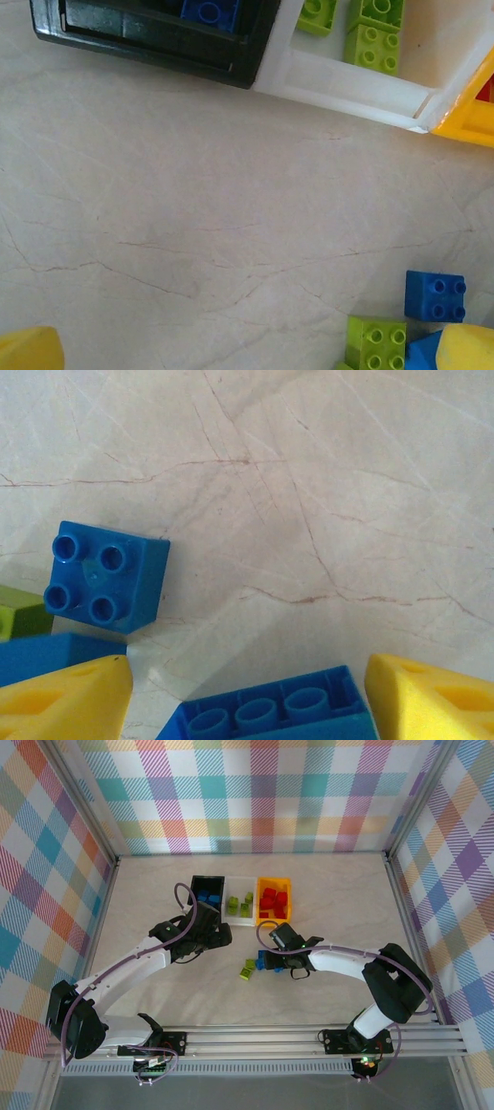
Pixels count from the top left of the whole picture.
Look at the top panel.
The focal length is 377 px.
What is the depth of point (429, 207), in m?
0.273
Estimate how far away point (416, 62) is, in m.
0.255
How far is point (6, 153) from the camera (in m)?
0.214
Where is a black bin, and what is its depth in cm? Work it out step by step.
Location: (137, 44)
Edge pixels: (34, 30), (270, 30)
Size in pixels = 270 - 34 = 236 px
Real size: about 12.3 cm
Distance = focal length * real size / size in pixels = 377 * 12.3 / 236 = 19.6 cm
